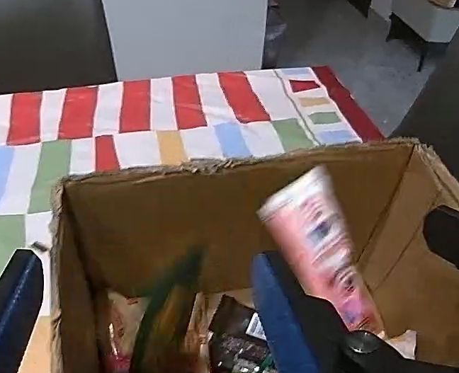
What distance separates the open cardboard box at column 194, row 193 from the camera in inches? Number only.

9.7

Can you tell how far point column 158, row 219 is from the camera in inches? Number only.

10.0

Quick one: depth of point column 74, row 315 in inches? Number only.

8.0

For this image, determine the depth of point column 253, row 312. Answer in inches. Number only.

12.3

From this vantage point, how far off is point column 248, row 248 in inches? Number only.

11.9

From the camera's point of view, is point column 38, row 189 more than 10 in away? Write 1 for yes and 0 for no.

1

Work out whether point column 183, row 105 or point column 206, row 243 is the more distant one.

point column 183, row 105

